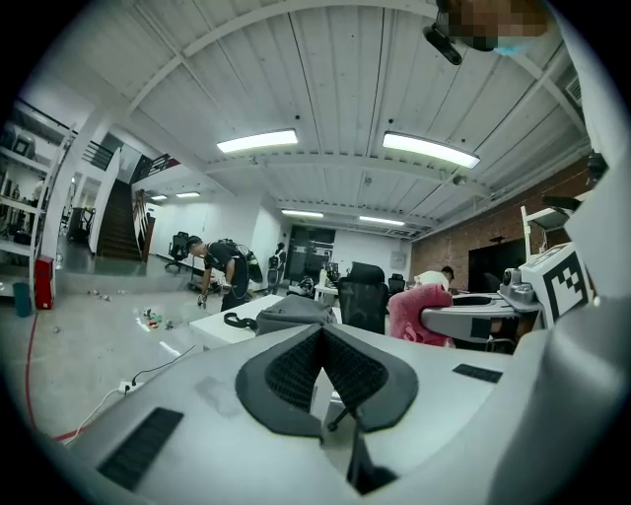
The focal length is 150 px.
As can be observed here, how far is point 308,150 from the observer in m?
2.19

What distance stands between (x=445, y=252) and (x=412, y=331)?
4395 millimetres

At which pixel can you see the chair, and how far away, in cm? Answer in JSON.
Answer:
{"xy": [366, 296], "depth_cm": 120.5}

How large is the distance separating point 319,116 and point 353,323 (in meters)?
2.35

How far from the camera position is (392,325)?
0.18 metres

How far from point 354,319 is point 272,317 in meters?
0.82

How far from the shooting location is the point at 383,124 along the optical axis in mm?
1466

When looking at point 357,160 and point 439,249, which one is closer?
point 357,160

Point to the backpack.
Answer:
[291, 311]

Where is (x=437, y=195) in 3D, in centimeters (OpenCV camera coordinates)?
(252.0, -119.5, 260.6)

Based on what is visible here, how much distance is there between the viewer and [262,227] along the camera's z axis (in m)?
3.97

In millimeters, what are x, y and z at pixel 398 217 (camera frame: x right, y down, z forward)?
(2234, -959, 3879)

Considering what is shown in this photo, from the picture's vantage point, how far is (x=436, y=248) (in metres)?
3.65

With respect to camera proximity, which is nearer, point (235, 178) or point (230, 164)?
point (230, 164)

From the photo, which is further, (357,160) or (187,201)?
(187,201)

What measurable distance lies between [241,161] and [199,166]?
1.09 m

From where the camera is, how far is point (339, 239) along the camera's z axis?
4813 mm

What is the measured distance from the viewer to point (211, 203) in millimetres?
3896

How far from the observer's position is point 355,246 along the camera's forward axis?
4738 mm
